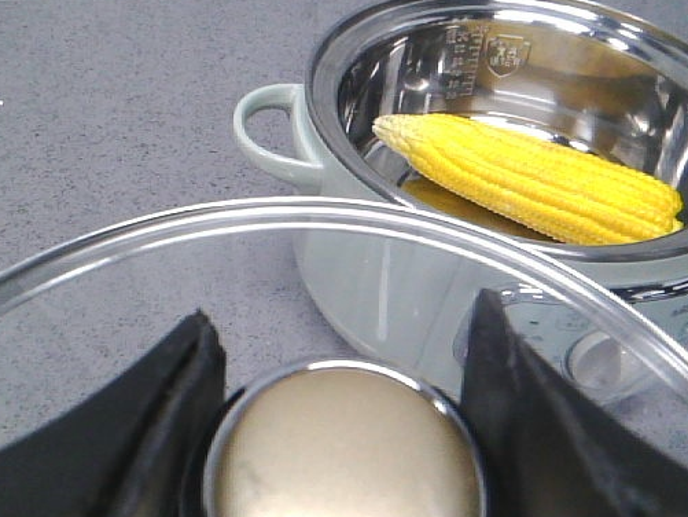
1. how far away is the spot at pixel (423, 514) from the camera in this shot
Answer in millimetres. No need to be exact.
92 mm, roughly.
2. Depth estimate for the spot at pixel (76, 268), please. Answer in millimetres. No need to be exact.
It's roughly 172 mm from the lens.
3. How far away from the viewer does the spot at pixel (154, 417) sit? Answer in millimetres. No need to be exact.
Estimated at 89 mm.
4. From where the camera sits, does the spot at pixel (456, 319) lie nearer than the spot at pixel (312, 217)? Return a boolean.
False
